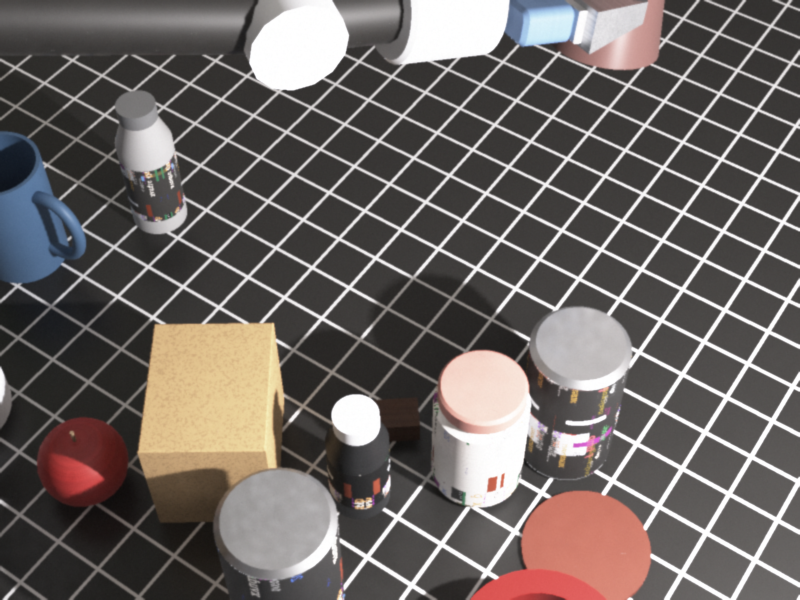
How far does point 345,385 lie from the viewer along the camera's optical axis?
0.950 metres

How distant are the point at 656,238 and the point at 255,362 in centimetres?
36.7

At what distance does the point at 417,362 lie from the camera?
3.158ft

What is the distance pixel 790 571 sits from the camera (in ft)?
2.815

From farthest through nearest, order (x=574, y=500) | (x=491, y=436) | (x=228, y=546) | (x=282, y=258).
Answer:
(x=282, y=258)
(x=574, y=500)
(x=491, y=436)
(x=228, y=546)

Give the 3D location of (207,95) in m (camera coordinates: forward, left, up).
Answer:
(1.139, 0.171, 0.181)

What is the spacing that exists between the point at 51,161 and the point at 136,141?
6.29 inches

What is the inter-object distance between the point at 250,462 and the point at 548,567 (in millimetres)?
212

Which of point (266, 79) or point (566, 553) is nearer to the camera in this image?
point (266, 79)

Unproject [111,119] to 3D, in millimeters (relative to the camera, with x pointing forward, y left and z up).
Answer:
(1121, 252, 158)

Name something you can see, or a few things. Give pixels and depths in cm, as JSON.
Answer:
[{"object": "can", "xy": [574, 390], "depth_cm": 80.8}, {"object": "coaster", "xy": [589, 542], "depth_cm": 86.7}]

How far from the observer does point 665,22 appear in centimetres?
119.6

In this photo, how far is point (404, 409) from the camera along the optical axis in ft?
3.000

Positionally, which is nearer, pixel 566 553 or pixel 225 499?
pixel 225 499

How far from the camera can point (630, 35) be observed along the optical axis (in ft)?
2.796

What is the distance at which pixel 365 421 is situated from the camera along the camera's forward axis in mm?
813

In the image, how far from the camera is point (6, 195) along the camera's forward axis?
934 millimetres

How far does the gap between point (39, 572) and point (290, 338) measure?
24.9cm
